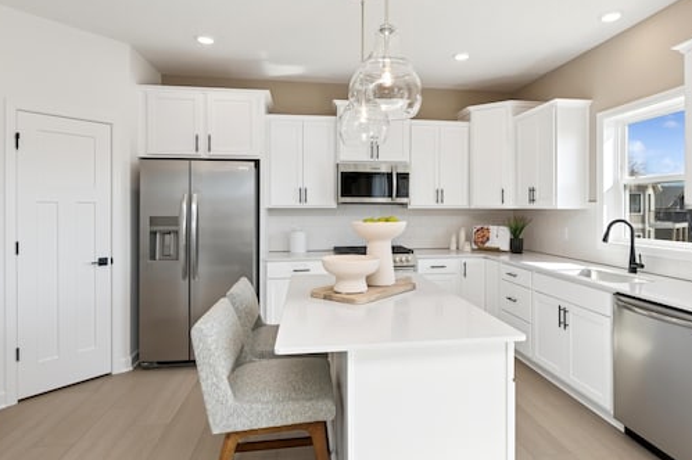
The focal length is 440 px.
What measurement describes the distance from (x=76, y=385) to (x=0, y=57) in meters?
2.50

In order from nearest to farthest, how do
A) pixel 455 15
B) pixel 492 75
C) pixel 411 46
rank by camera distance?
1. pixel 455 15
2. pixel 411 46
3. pixel 492 75

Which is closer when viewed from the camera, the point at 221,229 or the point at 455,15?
the point at 455,15

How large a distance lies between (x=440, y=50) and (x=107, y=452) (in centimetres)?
380

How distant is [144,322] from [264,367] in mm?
2252

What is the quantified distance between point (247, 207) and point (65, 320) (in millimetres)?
1632

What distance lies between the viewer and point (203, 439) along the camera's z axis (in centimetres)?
278

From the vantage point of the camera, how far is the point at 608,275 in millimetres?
3174

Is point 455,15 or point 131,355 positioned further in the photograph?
point 131,355

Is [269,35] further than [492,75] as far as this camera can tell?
No

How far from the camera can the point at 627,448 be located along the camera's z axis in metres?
2.47

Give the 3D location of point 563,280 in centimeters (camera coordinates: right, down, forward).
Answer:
(159, 37, 310)

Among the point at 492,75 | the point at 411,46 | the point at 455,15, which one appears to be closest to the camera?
the point at 455,15

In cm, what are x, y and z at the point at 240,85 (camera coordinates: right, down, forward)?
(-111, -155, 474)

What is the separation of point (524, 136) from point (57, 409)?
174 inches

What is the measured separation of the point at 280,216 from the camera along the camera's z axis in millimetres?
4882

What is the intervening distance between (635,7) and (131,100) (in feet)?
13.3

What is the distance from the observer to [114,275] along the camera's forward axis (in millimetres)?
3901

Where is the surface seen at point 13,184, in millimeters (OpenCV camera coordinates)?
(-2354, -328, 3321)

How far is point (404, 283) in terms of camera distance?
8.26 feet

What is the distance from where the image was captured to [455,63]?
4141mm

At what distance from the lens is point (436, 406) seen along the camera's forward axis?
1.73 m

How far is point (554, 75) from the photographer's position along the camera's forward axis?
4221 mm
